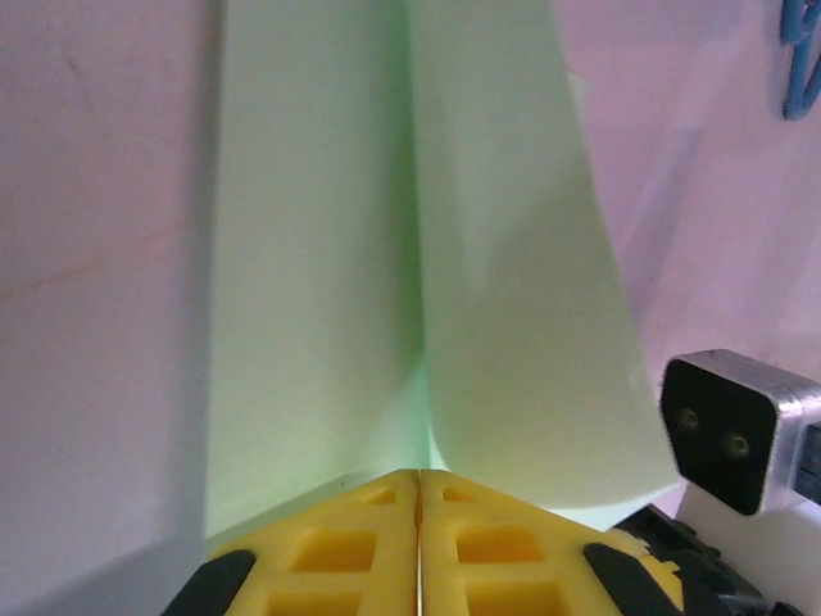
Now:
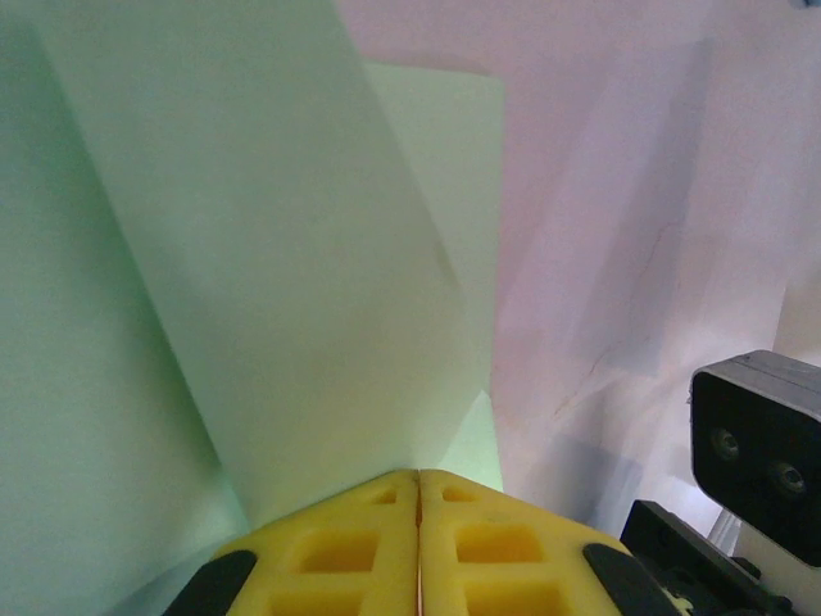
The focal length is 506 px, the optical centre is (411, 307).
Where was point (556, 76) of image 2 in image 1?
[595, 136]
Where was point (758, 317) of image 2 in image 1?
hidden
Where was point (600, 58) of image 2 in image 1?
[627, 128]
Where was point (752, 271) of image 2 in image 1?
[714, 331]
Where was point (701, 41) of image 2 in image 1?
[700, 129]
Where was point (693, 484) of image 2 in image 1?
hidden
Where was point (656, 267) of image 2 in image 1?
[639, 303]
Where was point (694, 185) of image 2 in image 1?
[678, 243]
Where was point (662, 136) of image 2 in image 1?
[660, 197]
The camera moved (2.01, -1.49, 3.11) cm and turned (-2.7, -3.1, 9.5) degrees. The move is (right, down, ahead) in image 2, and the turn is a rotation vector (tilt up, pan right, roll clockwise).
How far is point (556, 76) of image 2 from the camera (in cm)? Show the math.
Match in image 1: (595, 136)
Lens distortion: small
Without the rotation = (595, 136) rotated by (2.7, 3.1, -9.5) degrees = (596, 74)
Parallax in x = 596 - 556 = 40 px
Pixels from centre = 596 - 411 = 185 px
Depth = (focal length * move right - pixels from centre * move ahead) / parallax = (506 * 2.01 - 185 * 3.11) / 40 = (1017.06 - 575.35) / 40 = 441.71 / 40 = 11.0 cm
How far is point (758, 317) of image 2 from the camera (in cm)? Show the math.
Match in image 1: hidden, so can't triangulate
Depth ~ 39.5 cm
